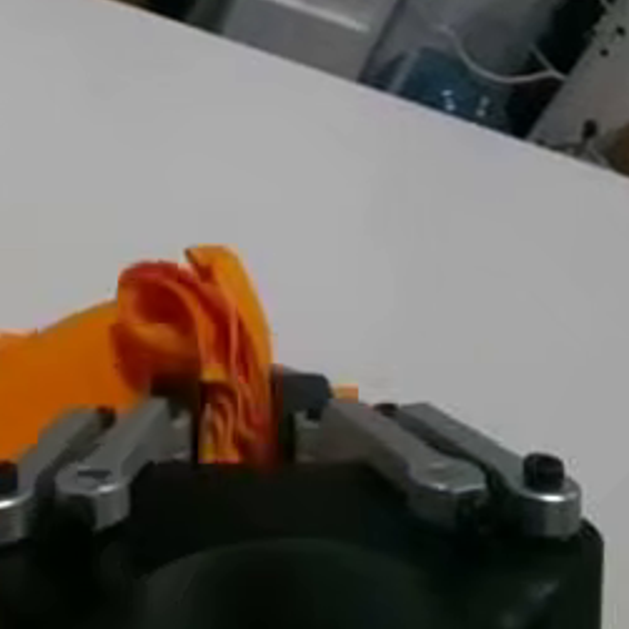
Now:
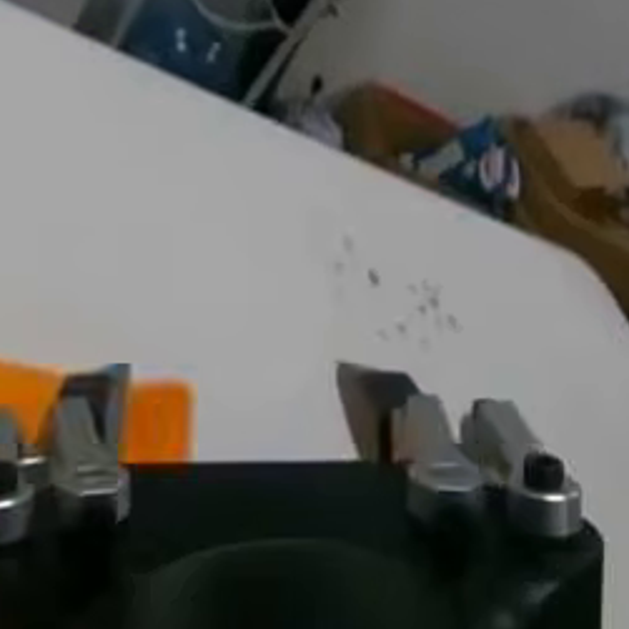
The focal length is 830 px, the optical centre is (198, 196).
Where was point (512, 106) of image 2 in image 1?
out of view
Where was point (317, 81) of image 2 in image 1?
[589, 126]
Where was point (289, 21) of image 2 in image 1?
[564, 68]
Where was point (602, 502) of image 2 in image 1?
out of view
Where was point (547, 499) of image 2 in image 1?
on the gripper
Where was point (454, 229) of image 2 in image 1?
out of view
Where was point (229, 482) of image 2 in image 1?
on the gripper
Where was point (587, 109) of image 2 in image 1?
out of view
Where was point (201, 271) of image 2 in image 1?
out of view
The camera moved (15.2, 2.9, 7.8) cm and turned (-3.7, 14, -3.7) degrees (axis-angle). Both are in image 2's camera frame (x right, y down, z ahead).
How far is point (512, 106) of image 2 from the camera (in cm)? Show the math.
Match in image 1: out of view, so can't triangulate
Depth: about 231.9 cm
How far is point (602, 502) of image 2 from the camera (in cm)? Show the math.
Match in image 1: out of view, so can't triangulate
Depth: about 53.4 cm
